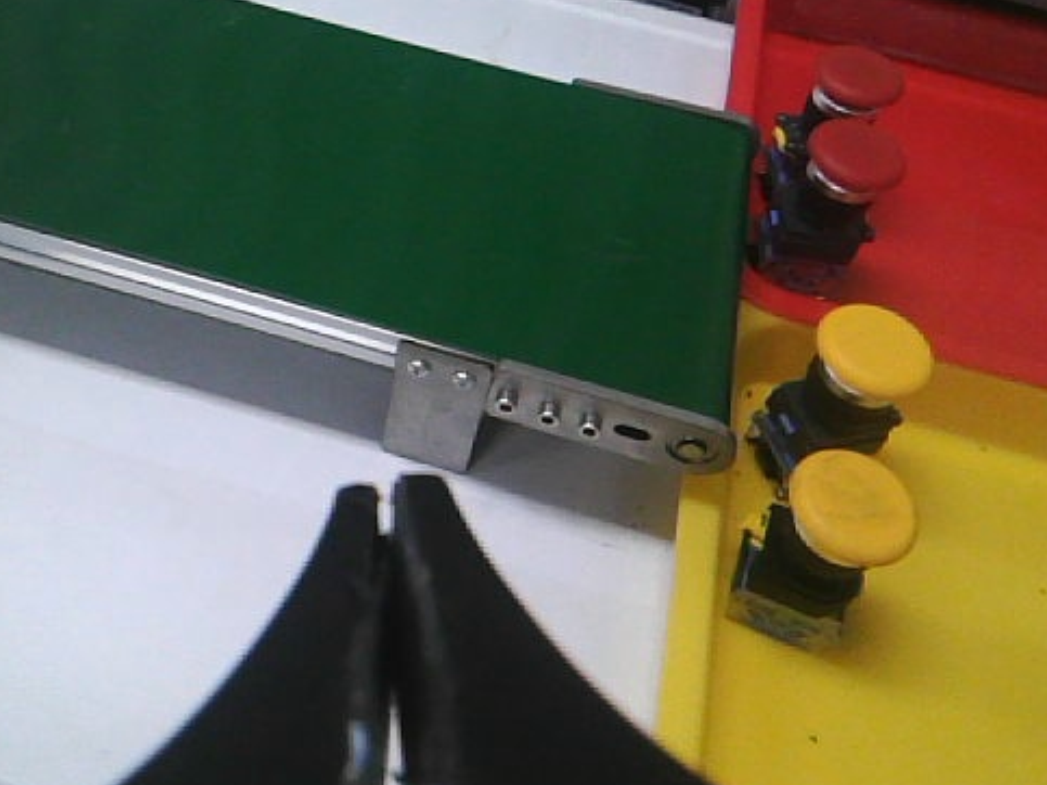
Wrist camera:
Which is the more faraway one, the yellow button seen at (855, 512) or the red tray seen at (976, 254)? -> red tray
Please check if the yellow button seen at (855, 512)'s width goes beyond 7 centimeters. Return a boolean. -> false
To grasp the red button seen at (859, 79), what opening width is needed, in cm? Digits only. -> 3.5
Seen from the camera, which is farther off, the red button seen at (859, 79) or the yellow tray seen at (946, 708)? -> red button
